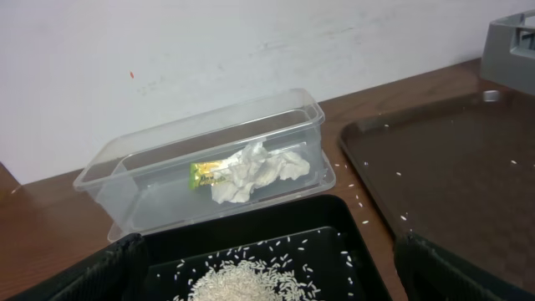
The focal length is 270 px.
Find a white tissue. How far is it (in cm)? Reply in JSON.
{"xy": [253, 167], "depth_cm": 35.1}
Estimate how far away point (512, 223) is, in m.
0.258
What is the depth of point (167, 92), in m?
0.572
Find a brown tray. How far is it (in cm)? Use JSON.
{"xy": [456, 143], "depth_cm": 37.8}
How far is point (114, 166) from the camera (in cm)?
40.9
